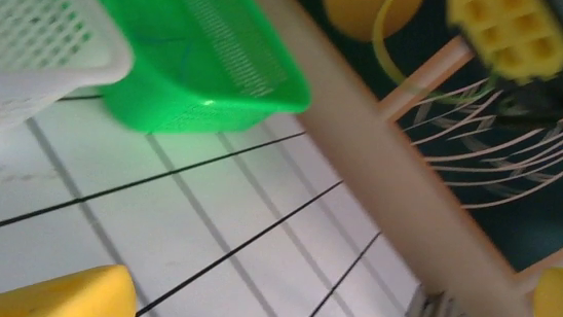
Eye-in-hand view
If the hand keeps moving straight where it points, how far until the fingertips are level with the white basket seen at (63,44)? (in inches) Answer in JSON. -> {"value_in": 9.4}
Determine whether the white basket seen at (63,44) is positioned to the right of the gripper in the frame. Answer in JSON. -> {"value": false}
